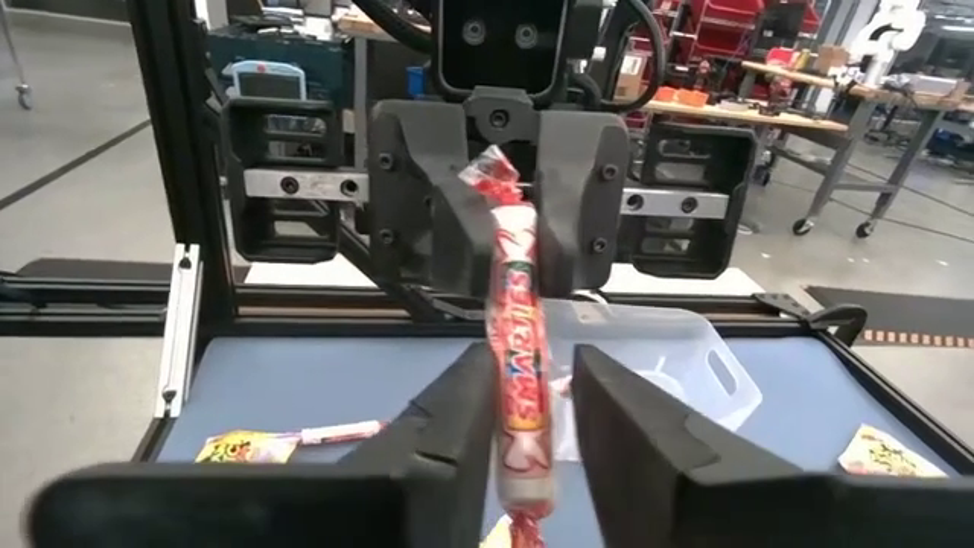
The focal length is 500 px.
How far forward until the jaws are level with the thin pink-white candy stick seen at [341, 433]? No need to be exact. Spell it out. twenty-four centimetres
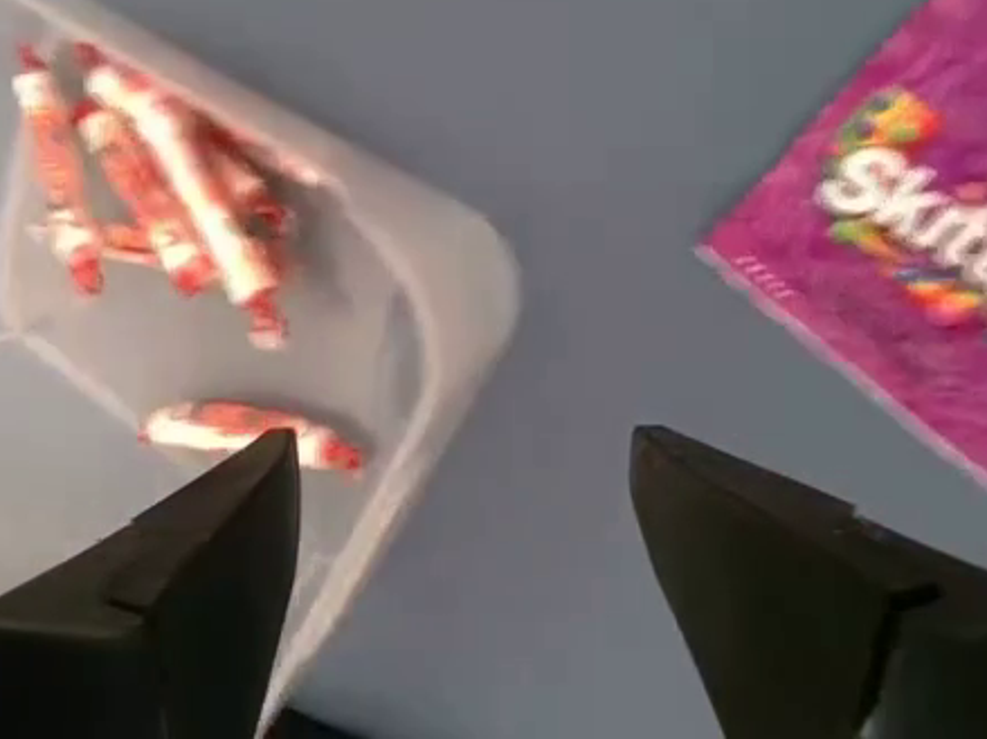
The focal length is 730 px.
How far forward until the jaws are level with the magenta packet seen at [961, 299]? No need to be exact. Spell it out. four centimetres
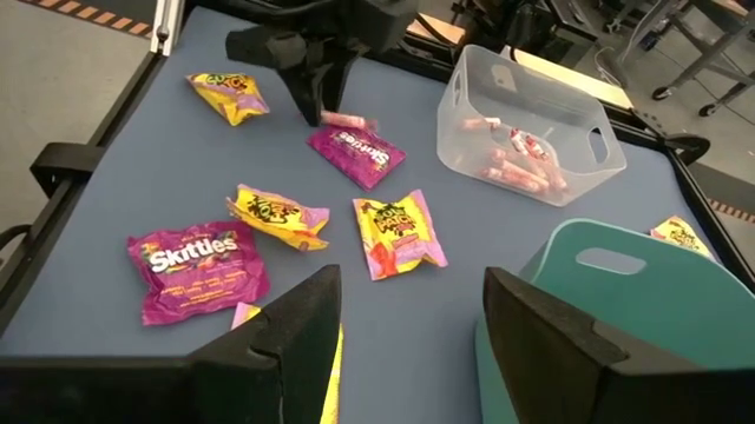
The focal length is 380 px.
How far forward until the jaws are level with the green bin seen at [625, 307]? No need to be exact. Spell it out. eighteen centimetres
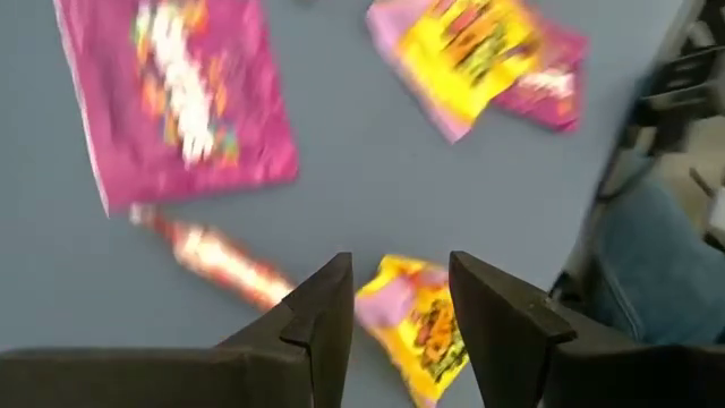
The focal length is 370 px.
How far forward until the jaws are level with the yellow packet? No need to be exact. Spell it out. three centimetres
